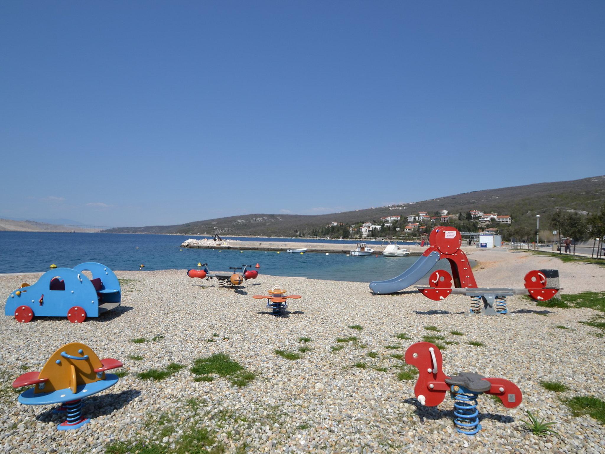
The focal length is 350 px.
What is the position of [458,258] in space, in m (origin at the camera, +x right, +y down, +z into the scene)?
(6.22, 1.25, 14.00)

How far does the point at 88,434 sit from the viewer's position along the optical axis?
4.67 meters

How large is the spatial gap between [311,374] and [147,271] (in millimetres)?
25587

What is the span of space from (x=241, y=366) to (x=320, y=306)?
273 inches

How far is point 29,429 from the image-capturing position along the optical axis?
480 cm

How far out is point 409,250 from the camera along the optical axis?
7350cm

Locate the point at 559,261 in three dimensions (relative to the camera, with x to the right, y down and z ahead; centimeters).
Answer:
(2111, 283, 2895)

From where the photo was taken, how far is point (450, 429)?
16.0 feet

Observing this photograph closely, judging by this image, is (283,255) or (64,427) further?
(283,255)

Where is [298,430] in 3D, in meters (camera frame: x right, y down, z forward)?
(-0.05, 2.77, 4.80)

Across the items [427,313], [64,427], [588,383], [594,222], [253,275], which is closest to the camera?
[64,427]

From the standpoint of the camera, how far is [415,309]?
42.9 ft

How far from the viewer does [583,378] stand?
654 cm

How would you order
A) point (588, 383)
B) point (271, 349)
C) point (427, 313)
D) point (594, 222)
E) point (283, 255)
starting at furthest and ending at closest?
point (283, 255) → point (594, 222) → point (427, 313) → point (271, 349) → point (588, 383)

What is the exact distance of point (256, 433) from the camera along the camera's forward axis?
4711 mm

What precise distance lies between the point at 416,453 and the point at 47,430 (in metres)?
4.90

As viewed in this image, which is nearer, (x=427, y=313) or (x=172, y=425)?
(x=172, y=425)

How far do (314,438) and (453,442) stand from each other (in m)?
1.82

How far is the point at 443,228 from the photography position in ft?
47.0

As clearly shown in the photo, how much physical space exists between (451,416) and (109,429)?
4856 millimetres

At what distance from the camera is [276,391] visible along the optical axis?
5.93m

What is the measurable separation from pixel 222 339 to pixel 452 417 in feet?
18.9

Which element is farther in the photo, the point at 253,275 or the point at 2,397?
the point at 253,275
